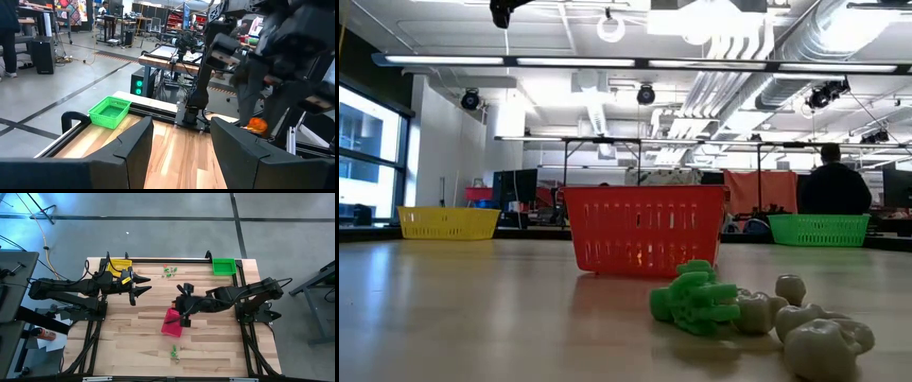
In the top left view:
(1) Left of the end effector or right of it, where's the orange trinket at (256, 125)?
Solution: The orange trinket at (256, 125) lies to the gripper's right.
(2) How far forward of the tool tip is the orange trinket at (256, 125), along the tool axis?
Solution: In the pointing direction, the distance still to close between the jaws and the orange trinket at (256, 125) is 8.5 cm.
